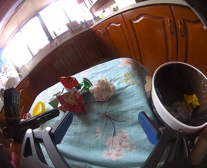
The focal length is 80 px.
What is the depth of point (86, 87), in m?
0.228
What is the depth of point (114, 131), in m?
0.140
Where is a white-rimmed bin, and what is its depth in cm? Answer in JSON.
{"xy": [159, 103], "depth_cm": 11.0}
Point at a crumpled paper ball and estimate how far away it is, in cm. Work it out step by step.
Pixel: (103, 90)
Edges: (94, 97), (111, 82)
Size in pixels = √((111 − 94)² + (97 − 82)²) = 23 px
Actual size ≈ 5.6 cm
Depth = focal length × actual size ÷ size in pixels = 80 × 5.6 ÷ 23 = 19.5 cm
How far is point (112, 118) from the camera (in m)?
0.160
